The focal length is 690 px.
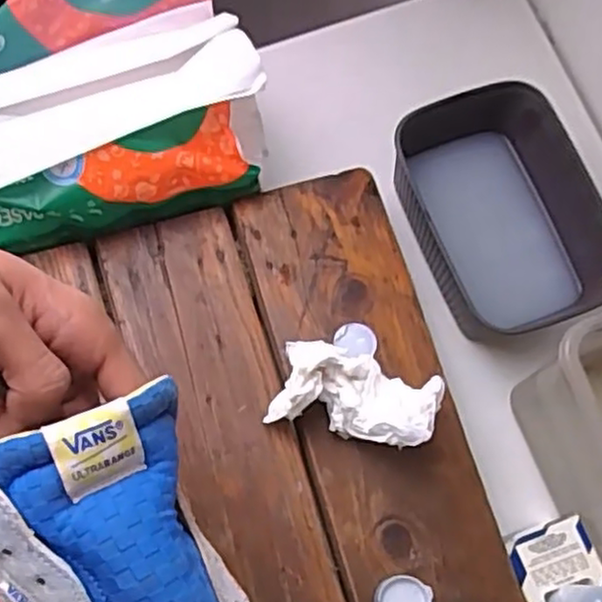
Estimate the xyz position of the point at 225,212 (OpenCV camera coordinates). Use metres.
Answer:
(-0.053, -0.056, 0.485)

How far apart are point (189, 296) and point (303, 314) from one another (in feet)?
0.25

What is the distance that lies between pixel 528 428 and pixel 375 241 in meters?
0.16

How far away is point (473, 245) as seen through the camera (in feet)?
1.80

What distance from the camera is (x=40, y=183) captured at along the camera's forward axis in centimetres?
42.1

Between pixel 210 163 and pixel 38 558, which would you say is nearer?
pixel 38 558

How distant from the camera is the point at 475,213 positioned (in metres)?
0.55

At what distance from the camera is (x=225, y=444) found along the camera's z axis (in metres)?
0.42

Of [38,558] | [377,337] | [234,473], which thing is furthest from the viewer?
[377,337]

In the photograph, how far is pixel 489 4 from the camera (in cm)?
63.2

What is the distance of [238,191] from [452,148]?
16.6cm

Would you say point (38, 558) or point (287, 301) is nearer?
point (38, 558)

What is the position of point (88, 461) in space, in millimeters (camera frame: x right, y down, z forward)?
(-74, 56, 229)

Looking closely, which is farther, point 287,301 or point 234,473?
point 287,301

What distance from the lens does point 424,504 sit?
0.42 m

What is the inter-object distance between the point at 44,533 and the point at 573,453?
34.0 centimetres

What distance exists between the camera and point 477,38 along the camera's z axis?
0.63 metres

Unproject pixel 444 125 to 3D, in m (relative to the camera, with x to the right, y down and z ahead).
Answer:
(0.094, -0.116, 0.532)

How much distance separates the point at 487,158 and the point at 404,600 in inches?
12.70

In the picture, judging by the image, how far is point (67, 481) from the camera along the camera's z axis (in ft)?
0.74

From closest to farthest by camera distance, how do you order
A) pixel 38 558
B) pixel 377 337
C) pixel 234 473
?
pixel 38 558 → pixel 234 473 → pixel 377 337

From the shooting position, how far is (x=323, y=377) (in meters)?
0.42
